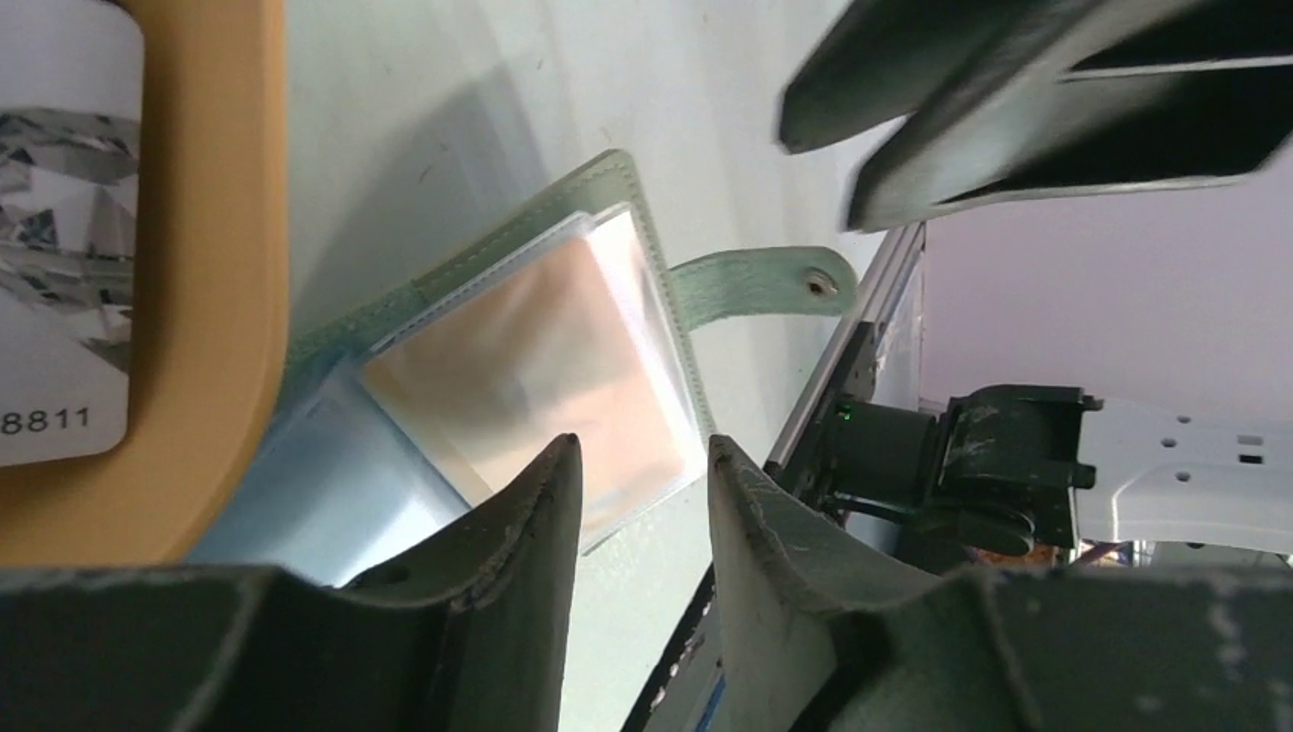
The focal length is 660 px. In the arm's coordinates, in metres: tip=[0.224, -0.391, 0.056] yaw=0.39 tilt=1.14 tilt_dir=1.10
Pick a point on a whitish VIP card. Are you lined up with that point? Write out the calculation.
Whitish VIP card: pixel (69, 38)
Spot straight below the gripper: (559, 428)
Gap right in the image: about -0.085 m
Gap up in the image: about 0.072 m
Image right, in the arm's axes = (cos(yaw), sin(yaw)) = (cos(0.39), sin(0.39)) = (0.925, 0.380)
Image up, in the arm's axes = (-sin(yaw), cos(yaw)) = (-0.380, 0.925)
Move = gap right * image right + gap up * image up = -0.085 * (0.925, 0.380) + 0.072 * (-0.380, 0.925) = (-0.106, 0.034) m
Target = tip + move = (0.224, -0.391) + (-0.106, 0.034) = (0.118, -0.357) m
Length of the move = sqrt((-0.106)^2 + 0.034^2) = 0.111 m
Lined up (within 0.02 m)? 0.111 >= 0.02, so no
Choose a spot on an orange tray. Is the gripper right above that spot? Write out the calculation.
Orange tray: pixel (119, 507)
Spot straight below the gripper: (559, 428)
Gap right in the image: about -0.091 m
Gap up in the image: about 0.019 m, after correcting for the viewing angle (in raw pixels, the point is below the landing spot)
Image right, in the arm's axes = (cos(yaw), sin(yaw)) = (cos(0.39), sin(0.39)) = (0.925, 0.380)
Image up, in the arm's axes = (-sin(yaw), cos(yaw)) = (-0.380, 0.925)
Move = gap right * image right + gap up * image up = -0.091 * (0.925, 0.380) + 0.019 * (-0.380, 0.925) = (-0.091, -0.017) m
Target = tip + move = (0.224, -0.391) + (-0.091, -0.017) = (0.133, -0.408) m
Length of the move = sqrt((-0.091)^2 + (-0.017)^2) = 0.093 m
Lined up (within 0.02 m)? 0.093 >= 0.02, so no
